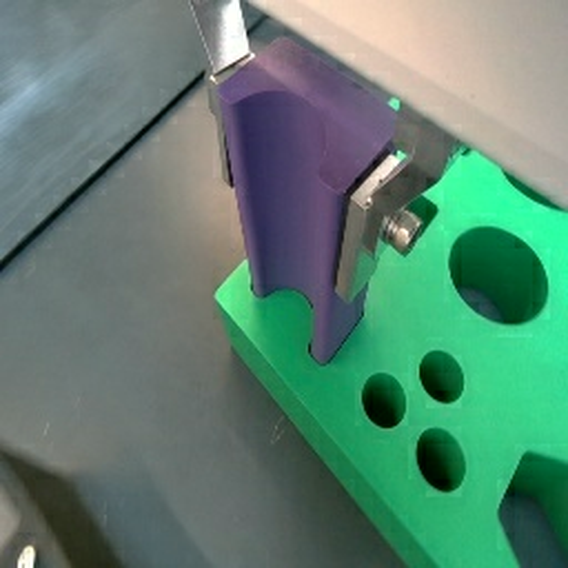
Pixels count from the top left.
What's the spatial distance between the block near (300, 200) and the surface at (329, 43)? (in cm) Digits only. 6.7
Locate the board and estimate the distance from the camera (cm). (278, 382), 19.3 cm
